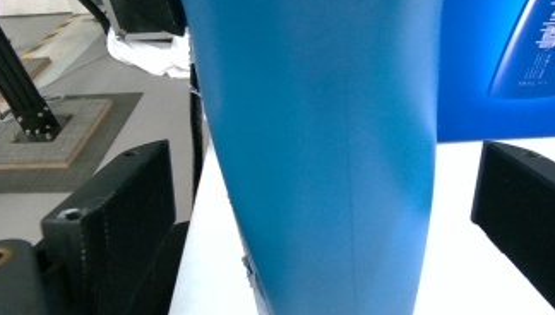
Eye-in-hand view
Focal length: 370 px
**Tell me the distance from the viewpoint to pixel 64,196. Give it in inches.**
49.4 in

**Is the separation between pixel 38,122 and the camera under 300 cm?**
Yes

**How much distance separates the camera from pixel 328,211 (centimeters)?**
8.4 cm

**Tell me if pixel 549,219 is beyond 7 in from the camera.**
No

